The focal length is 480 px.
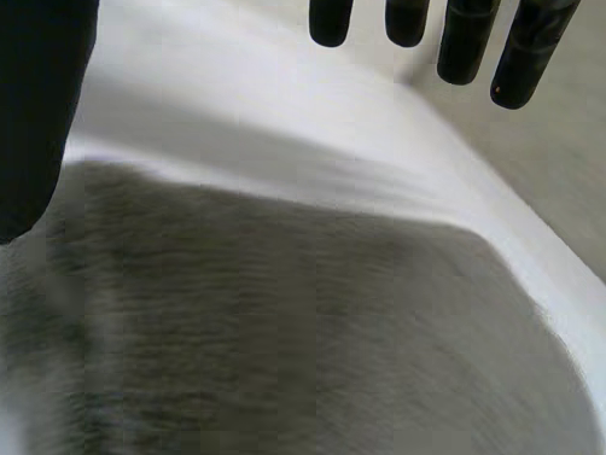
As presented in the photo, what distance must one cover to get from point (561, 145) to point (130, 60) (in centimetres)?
60.8

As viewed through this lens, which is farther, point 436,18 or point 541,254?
point 436,18

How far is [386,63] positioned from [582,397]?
0.677 metres

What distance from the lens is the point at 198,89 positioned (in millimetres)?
385

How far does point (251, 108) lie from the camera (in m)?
0.414

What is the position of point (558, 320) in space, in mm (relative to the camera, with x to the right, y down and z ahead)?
(234, 85, 431)

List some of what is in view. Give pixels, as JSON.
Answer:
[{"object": "cloth", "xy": [293, 338]}]

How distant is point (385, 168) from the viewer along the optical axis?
0.482 metres

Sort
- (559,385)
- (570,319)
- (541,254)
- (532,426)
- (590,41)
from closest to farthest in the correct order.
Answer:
(532,426) < (559,385) < (570,319) < (541,254) < (590,41)

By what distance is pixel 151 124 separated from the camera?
311 mm

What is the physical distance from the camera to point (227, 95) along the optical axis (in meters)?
0.406

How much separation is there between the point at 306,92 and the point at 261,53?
7.6 cm

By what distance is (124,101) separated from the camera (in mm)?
317

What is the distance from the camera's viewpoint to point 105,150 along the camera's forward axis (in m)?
0.269

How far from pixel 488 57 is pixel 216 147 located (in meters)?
0.642

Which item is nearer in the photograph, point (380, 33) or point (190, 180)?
point (190, 180)

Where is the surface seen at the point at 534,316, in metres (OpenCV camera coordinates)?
(0.199, 0.077, 0.406)

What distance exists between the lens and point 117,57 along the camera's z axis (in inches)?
14.04
